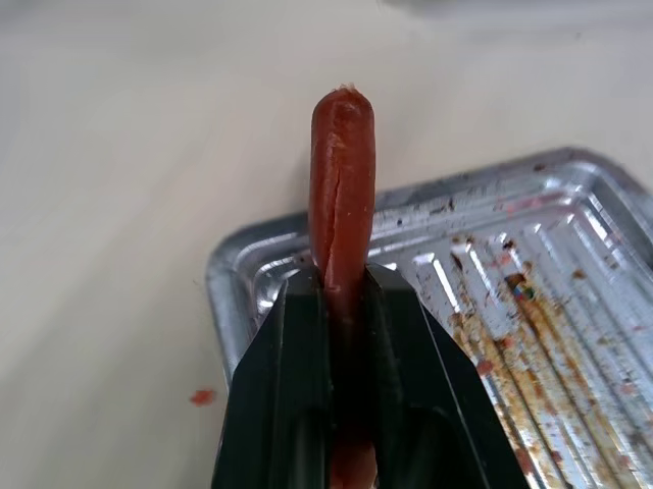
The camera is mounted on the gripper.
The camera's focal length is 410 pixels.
Width-wise, the sausage at column 343, row 152 comes in at 1.4 centimeters.
Checking the sausage at column 343, row 152 against the ribbed silver tray, the one with less depth is the sausage.
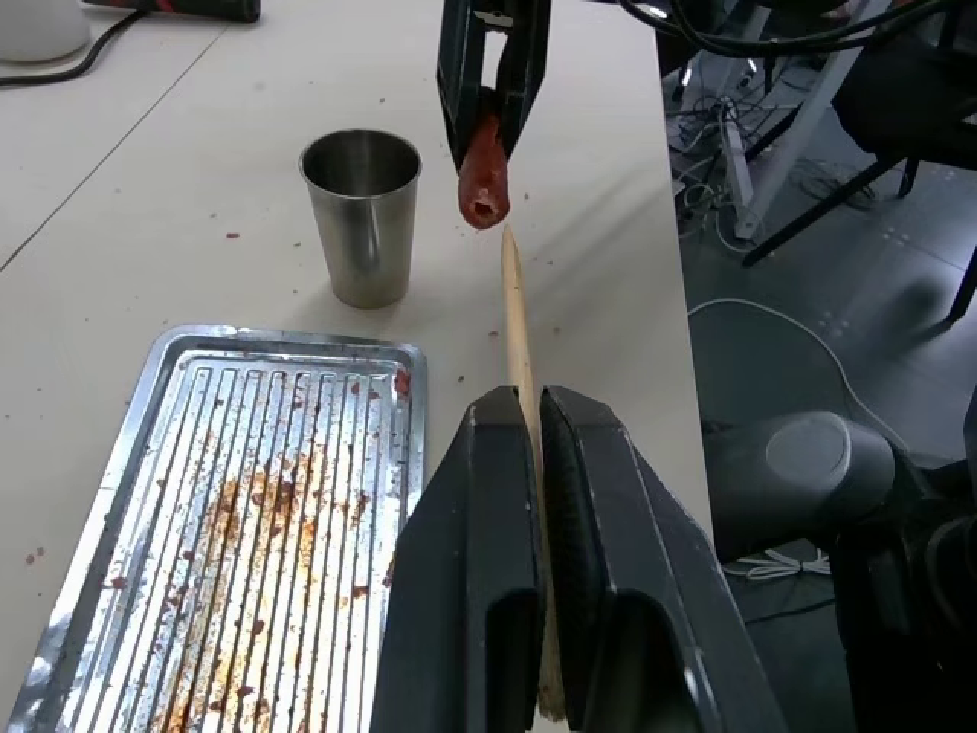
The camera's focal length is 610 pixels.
Width-wise, the cup at column 361, row 174 comes in at 4.9 centimeters.
Checking the ribbed silver tray against the cup at column 361, row 174, the one with less depth is the ribbed silver tray.
